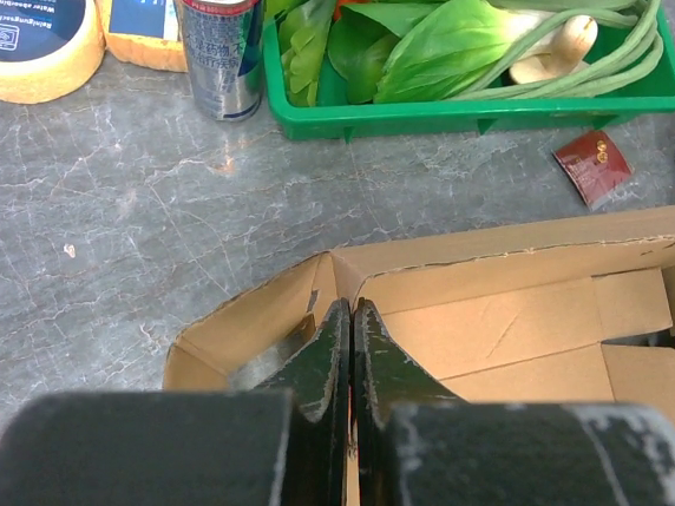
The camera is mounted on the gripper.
- Give a pixel on the paper box, and its distance along the optical axis in mm. Answer NOT_FOUND if you can't see it.
= <506, 323>, 369 millimeters
- How far is the spot at <234, 59> away from the spot at <303, 125> in mm?
= 62
- How far is the spot at <230, 111> from the spot at <251, 474> in mm?
= 357
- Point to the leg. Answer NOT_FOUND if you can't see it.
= NOT_FOUND
- Depth of the can from the viewer in mm? Answer NOT_FOUND if you can't see it.
= 268
